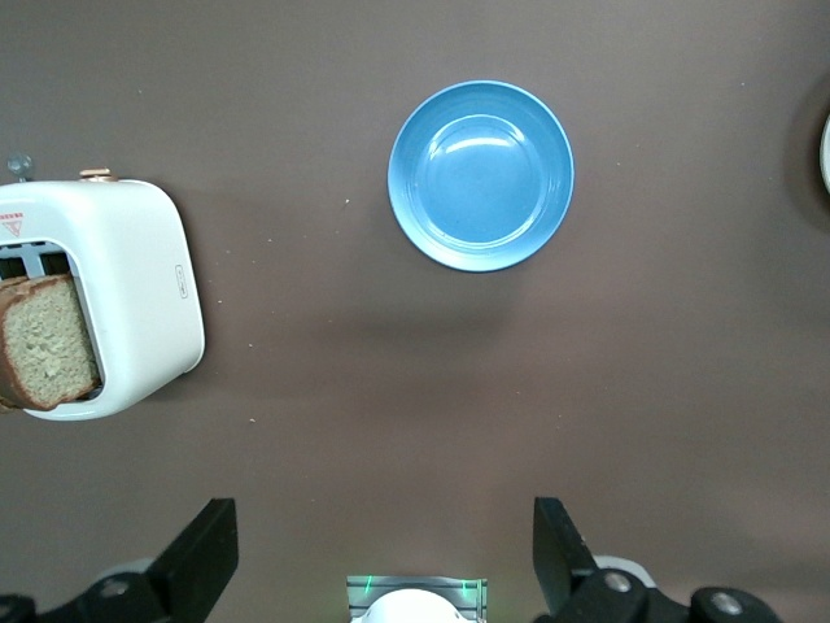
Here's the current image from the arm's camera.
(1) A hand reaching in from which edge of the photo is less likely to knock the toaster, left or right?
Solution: Right.
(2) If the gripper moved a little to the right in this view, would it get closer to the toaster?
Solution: No.
